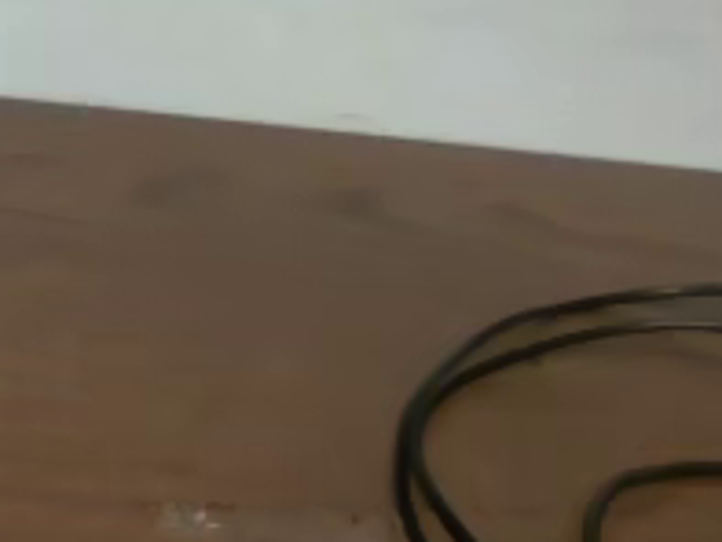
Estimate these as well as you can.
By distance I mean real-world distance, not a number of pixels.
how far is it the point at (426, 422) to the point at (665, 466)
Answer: ~7.7 cm
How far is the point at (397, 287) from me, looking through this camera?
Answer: ~49.4 cm
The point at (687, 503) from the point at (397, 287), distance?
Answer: ~13.9 cm
